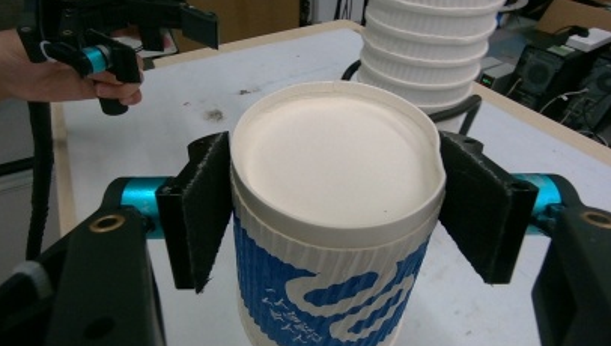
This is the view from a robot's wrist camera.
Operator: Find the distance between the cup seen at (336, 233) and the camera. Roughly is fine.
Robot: ~7 centimeters
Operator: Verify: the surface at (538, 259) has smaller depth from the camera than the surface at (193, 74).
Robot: Yes
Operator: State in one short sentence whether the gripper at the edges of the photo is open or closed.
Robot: The gripper is partly open, with its jaws on either side of an upside-down cup.
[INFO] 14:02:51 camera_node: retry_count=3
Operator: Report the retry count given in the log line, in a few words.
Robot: 3 retries
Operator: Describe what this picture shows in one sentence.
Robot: A gripper with black jaws and teal parts is around an upside-down blue-and-white cup on a white table, with a stack of white ribbed cups behind it and a hand holding another black device at the upper left.
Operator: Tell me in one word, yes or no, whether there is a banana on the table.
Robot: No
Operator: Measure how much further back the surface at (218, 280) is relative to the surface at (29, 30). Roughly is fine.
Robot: ~6 centimeters
